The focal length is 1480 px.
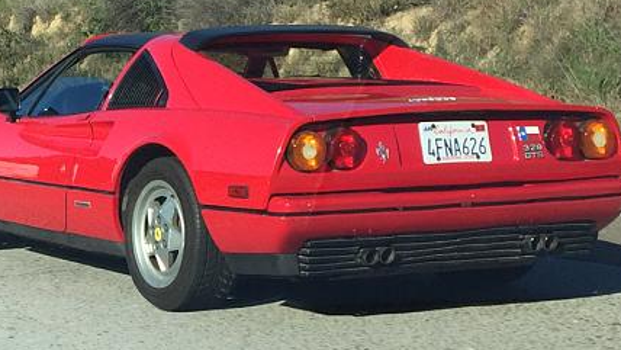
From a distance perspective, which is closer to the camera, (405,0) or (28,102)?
(28,102)

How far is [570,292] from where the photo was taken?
765cm

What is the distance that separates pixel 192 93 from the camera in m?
7.07

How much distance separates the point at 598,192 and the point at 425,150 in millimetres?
934

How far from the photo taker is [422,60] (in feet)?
26.8

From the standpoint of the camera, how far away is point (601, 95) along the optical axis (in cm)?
1618

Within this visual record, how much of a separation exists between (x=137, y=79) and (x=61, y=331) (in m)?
1.45

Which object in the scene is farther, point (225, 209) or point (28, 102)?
point (28, 102)

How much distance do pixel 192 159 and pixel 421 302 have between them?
1.48 m

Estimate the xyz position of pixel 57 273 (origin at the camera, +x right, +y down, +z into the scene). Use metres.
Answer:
(-1.45, 0.56, 8.47)

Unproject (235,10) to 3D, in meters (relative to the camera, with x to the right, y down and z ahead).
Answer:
(-1.18, -2.60, 23.42)

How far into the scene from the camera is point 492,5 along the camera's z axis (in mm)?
19809

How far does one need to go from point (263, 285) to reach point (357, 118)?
1.69 m

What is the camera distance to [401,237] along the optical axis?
6541 mm

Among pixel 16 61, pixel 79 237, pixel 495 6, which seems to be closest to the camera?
pixel 79 237

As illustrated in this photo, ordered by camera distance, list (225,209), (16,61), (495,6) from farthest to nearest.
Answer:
(16,61) > (495,6) > (225,209)

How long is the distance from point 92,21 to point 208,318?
19961mm

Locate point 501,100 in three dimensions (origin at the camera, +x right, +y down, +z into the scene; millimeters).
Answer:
(919, -357, 7139)

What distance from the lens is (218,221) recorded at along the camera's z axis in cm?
661

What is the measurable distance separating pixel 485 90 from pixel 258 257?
1.90m

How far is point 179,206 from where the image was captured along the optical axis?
6895 mm

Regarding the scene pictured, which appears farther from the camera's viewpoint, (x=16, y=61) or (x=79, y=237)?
(x=16, y=61)

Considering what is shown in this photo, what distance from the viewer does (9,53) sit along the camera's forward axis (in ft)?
90.9
